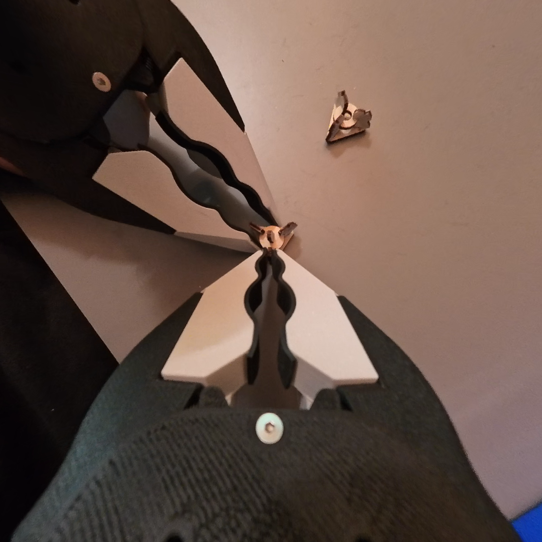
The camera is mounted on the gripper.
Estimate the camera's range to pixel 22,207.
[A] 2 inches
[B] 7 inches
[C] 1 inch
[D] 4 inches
[B] 7 inches
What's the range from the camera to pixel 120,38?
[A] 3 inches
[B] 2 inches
[A] 3 inches
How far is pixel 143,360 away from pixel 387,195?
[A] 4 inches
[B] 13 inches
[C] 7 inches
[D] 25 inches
[C] 7 inches
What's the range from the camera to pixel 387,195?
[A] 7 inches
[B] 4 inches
[A] 7 inches
